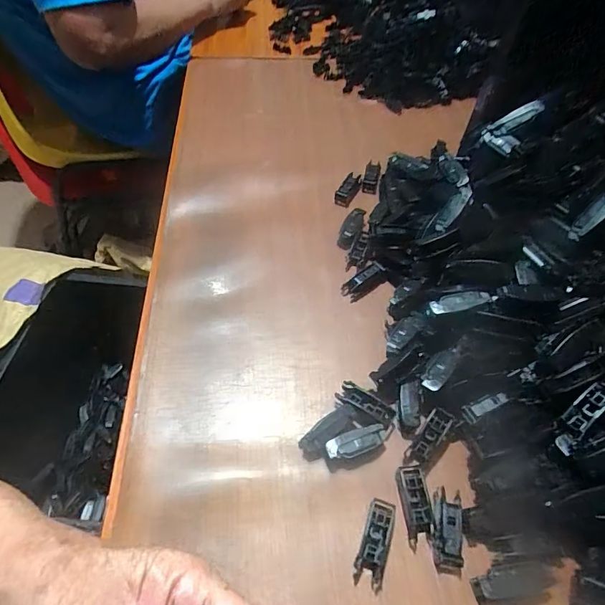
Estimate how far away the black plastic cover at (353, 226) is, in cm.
46.4
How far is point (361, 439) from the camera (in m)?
0.316
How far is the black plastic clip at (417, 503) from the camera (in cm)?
30.3
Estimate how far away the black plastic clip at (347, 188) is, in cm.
50.8
